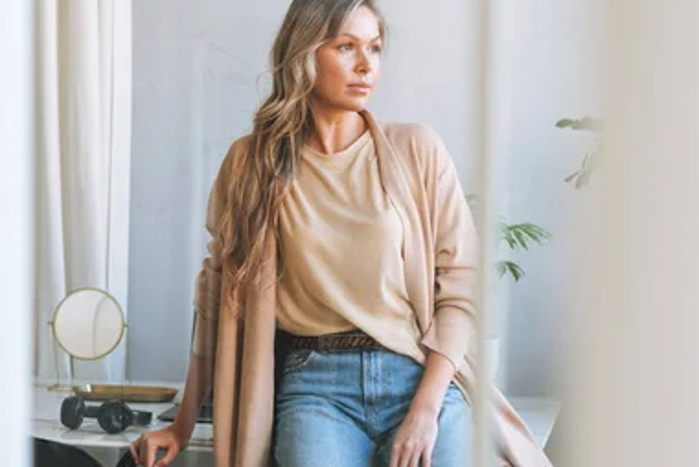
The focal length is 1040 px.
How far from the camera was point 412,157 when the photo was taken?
125 centimetres

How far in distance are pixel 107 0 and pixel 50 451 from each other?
72 cm

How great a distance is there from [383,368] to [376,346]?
0.03m

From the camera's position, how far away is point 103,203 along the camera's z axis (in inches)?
64.3

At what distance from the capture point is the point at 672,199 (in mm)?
217

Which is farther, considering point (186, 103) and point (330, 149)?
point (186, 103)

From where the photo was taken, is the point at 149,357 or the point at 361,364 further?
the point at 149,357

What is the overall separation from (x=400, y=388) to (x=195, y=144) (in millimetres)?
611

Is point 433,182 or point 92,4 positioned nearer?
point 433,182

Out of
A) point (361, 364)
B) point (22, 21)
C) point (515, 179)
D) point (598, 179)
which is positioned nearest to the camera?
point (598, 179)

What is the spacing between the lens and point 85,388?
153 cm

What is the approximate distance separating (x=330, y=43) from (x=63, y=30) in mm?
470

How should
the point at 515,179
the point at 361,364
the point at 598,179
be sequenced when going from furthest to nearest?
the point at 515,179 → the point at 361,364 → the point at 598,179

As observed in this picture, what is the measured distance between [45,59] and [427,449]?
0.82m

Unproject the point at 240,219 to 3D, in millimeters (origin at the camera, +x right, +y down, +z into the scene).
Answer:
(-132, -17, 1267)

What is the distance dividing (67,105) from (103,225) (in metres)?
0.19

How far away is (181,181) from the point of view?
1639mm

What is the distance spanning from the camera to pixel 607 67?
223 millimetres

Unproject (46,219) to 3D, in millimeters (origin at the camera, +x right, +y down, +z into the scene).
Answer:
(-456, -21, 1578)

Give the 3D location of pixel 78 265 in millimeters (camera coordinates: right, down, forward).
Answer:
(-418, 50, 1612)

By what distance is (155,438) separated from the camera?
1.38 m

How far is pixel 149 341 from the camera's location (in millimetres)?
1643

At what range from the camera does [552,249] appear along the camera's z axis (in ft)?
4.70
